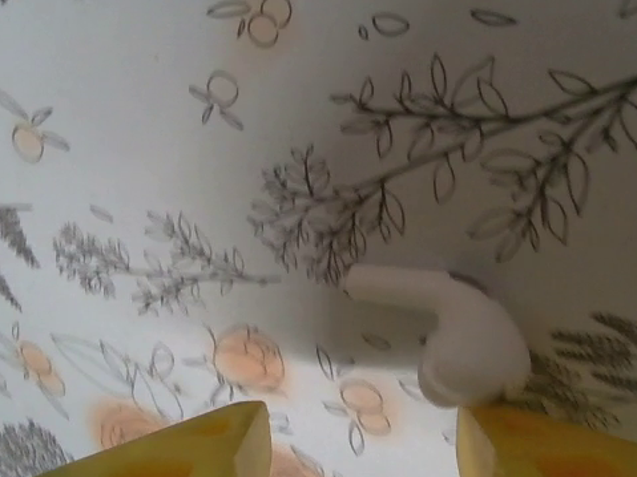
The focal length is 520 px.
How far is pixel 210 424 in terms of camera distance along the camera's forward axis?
0.272 feet

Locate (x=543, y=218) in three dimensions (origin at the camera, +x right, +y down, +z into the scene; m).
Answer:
(0.033, -0.003, 0.074)

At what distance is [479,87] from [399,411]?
64 millimetres

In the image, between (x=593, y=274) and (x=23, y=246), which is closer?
(x=593, y=274)

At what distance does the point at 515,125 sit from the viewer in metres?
0.070

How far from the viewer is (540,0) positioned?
6.2 centimetres

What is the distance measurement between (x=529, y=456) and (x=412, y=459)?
0.042 meters

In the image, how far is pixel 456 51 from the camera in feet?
0.227

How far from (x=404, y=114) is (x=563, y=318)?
0.040 m

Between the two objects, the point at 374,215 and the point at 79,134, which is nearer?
the point at 374,215

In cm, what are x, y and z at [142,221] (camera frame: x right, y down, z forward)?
(-3.6, -0.4, 10.9)

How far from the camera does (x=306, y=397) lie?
0.111 metres

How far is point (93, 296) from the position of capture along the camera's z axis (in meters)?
0.127

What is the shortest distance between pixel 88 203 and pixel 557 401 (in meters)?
0.100

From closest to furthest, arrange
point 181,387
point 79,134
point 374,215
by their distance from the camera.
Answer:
point 374,215 < point 79,134 < point 181,387

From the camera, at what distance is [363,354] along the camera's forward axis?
0.099 meters

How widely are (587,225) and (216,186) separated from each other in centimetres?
6.3

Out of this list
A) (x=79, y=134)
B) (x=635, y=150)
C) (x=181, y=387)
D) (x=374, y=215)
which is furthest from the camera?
(x=181, y=387)

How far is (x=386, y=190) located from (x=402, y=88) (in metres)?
0.016

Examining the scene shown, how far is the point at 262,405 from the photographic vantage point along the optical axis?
9.3 centimetres

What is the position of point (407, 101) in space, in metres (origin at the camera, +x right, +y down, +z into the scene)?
(0.013, -0.020, 0.075)

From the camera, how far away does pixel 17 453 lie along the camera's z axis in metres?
0.181

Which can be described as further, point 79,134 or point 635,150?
point 79,134
